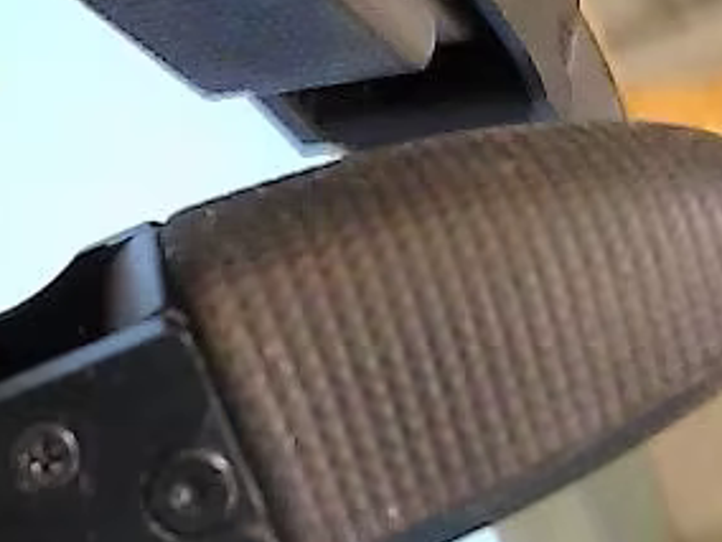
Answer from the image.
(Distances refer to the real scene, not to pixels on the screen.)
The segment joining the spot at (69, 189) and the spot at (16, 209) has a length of 0.023 meters.
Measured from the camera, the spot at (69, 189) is 0.389 meters away.
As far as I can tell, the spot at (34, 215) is 0.374 meters from the camera.
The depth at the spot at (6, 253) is 0.361 meters.
